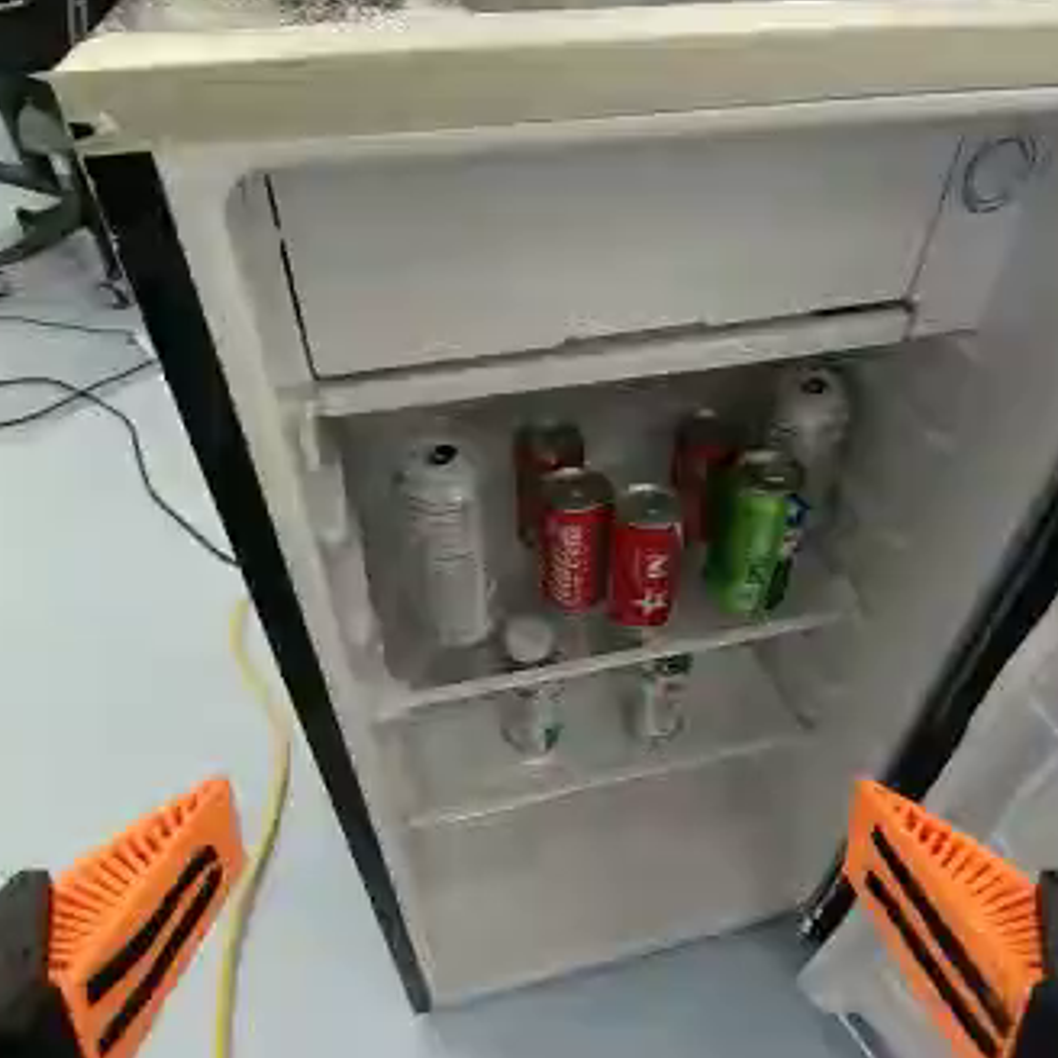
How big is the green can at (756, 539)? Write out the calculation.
Physical span ≈ 12.9 cm
Opposite edges: (746, 615), (768, 449)
Apparent span = √((768 − 746)² + (615 − 449)²) = 167 px
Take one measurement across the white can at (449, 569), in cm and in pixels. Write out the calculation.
Physical span ≈ 15.3 cm
Opposite edges: (432, 439), (460, 644)
Apparent span = √((460 − 432)² + (644 − 439)²) = 207 px
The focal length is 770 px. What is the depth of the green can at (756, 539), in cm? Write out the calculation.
Depth = focal length × physical span / apparent span = 770 × 12.9 / 167 = 59.5 cm
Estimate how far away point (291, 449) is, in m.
0.330
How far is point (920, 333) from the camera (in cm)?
45.6
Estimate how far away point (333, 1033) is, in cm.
76.7
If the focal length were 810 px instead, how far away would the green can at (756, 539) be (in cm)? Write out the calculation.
Depth = focal length × physical span / apparent span = 810 × 12.9 / 167 = 62.6 cm
